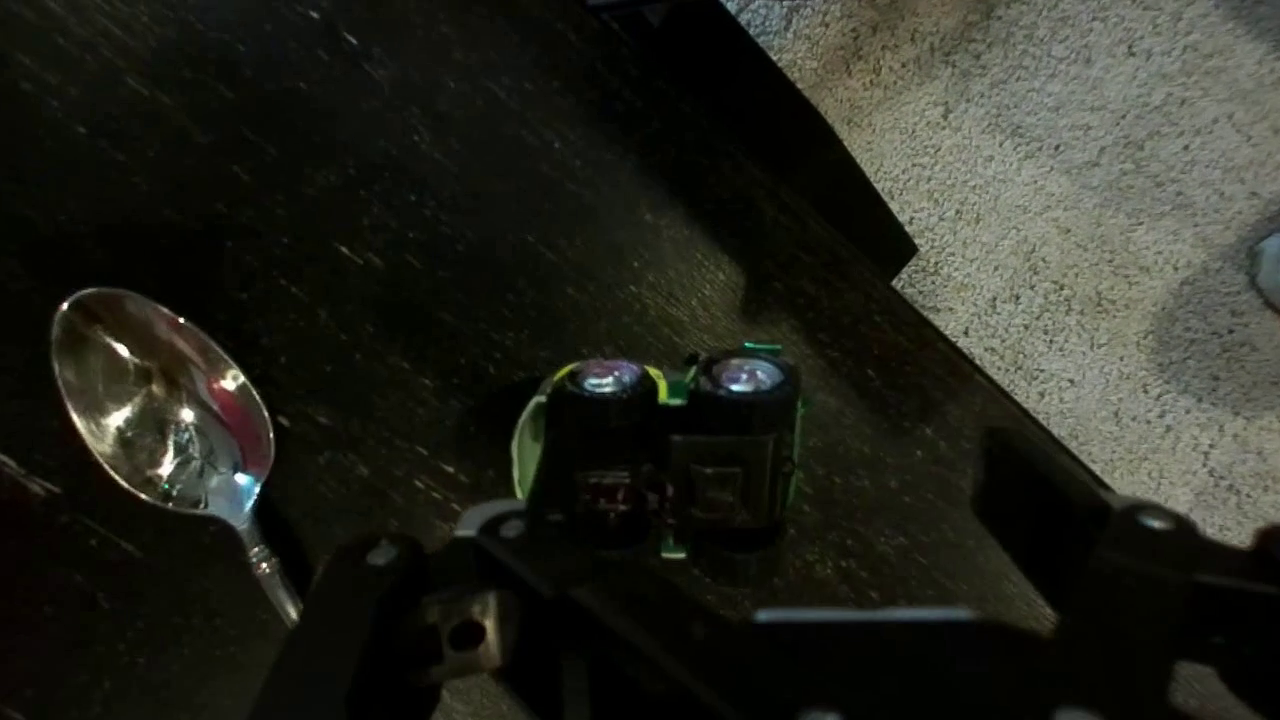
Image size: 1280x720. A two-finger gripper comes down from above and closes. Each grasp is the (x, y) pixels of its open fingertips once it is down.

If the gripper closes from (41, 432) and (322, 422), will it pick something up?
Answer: Yes

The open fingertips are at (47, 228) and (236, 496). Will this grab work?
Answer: No

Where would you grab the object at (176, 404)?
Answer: [[117, 525], [309, 372]]

